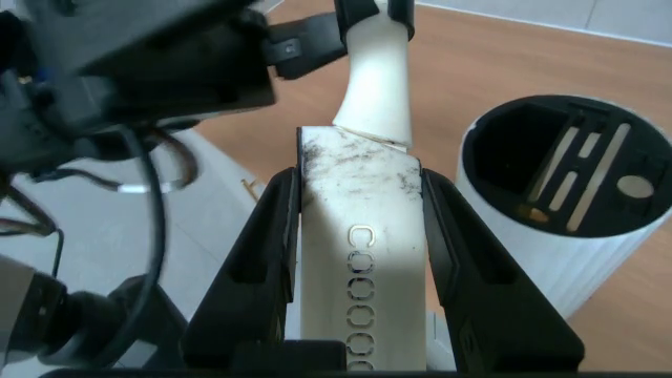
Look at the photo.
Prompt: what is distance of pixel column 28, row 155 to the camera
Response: 192 mm

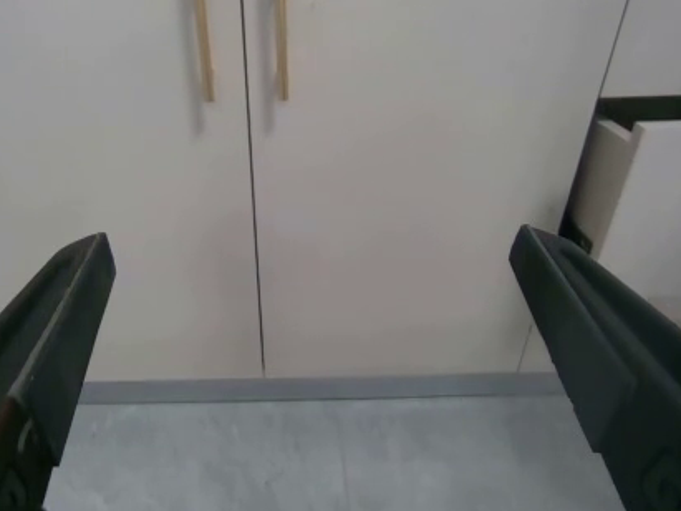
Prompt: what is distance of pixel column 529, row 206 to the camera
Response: 692 mm

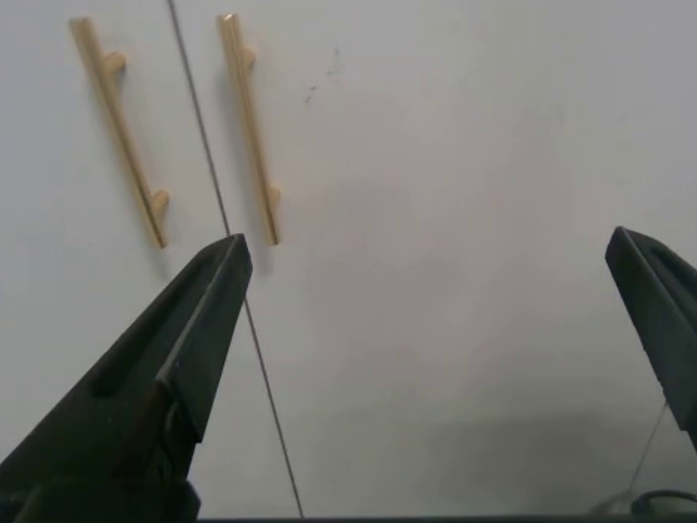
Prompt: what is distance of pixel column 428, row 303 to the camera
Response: 364 mm

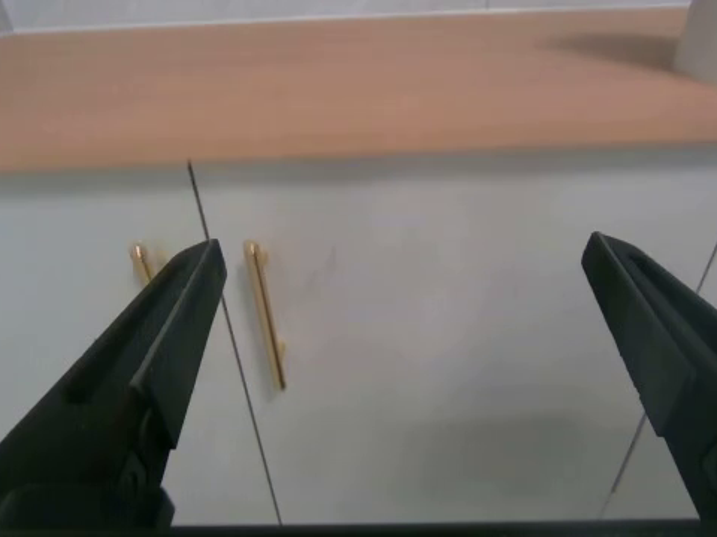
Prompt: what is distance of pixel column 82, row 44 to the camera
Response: 635 mm

